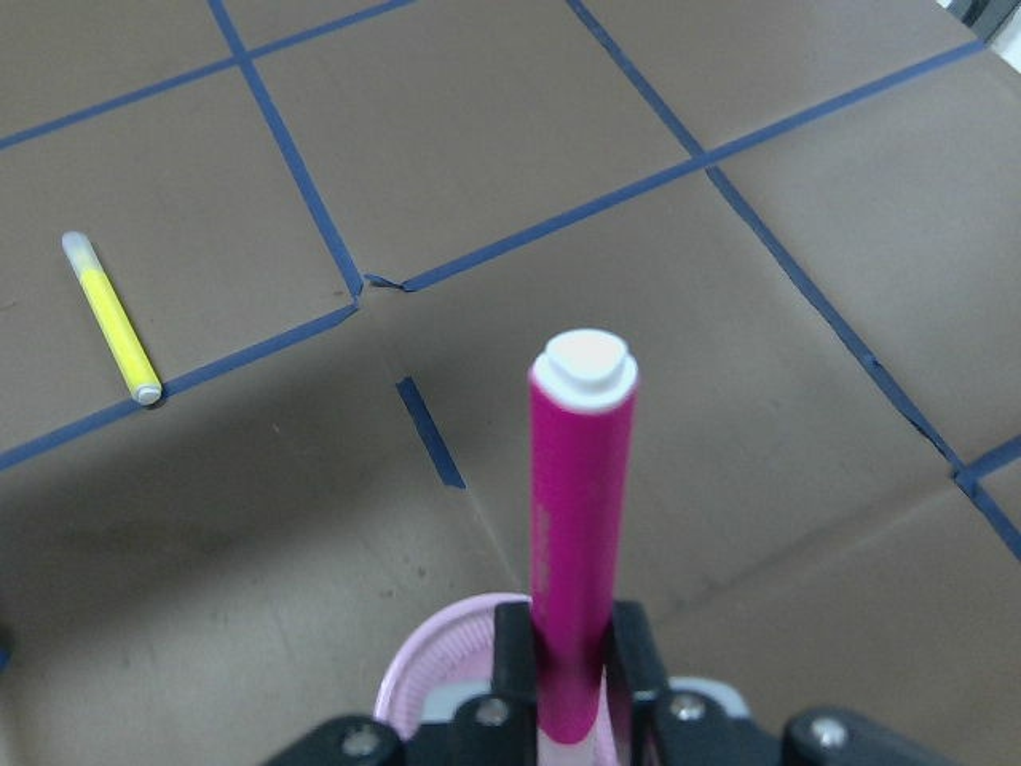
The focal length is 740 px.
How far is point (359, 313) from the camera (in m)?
0.443
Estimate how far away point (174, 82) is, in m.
0.533
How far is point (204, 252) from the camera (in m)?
0.466
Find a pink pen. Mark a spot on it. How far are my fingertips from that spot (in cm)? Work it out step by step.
Where the fingertips would meet: pixel (569, 655), depth: about 16.0 cm
Pink pen: pixel (583, 382), depth: about 9.9 cm
Ahead = object depth - fingertip depth = 9.9 - 16.0 = -6.1 cm
Right of the fingertips: about -0.2 cm
Down from the fingertips: about -6.0 cm
Straight-line distance = sqrt(ahead^2 + right^2 + down^2) = sqrt((-6.1)^2 + (-0.2)^2 + (-6.0)^2) = 8.6 cm
